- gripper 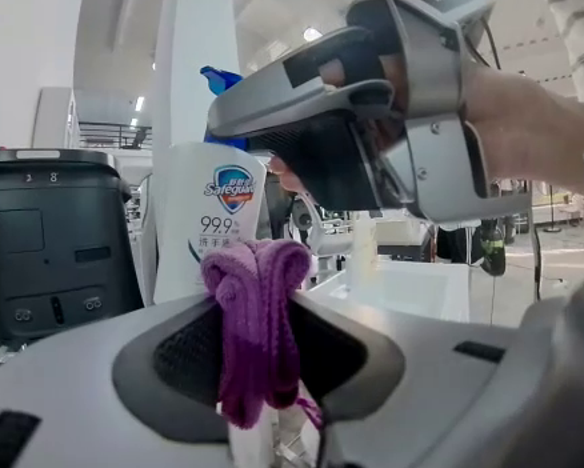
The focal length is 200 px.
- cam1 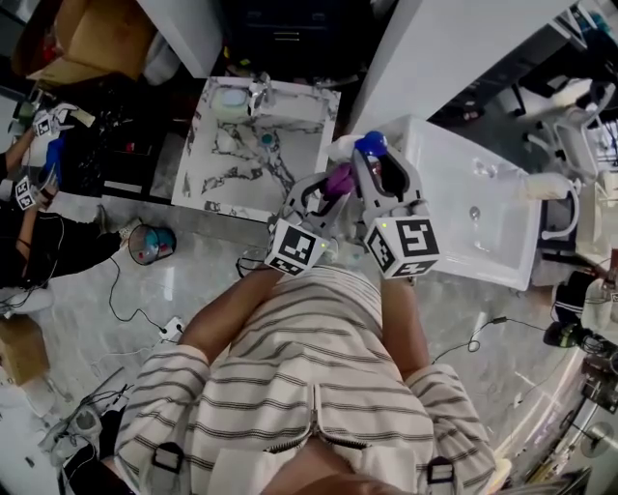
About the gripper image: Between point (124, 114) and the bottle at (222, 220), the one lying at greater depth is point (124, 114).
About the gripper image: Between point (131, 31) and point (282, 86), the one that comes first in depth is point (282, 86).
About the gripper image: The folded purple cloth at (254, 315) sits 8.4 cm from the camera.
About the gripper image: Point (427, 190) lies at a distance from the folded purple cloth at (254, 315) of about 9.5 cm.
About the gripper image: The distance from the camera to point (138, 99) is 362.0 cm.
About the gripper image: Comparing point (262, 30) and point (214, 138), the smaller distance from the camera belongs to point (214, 138).
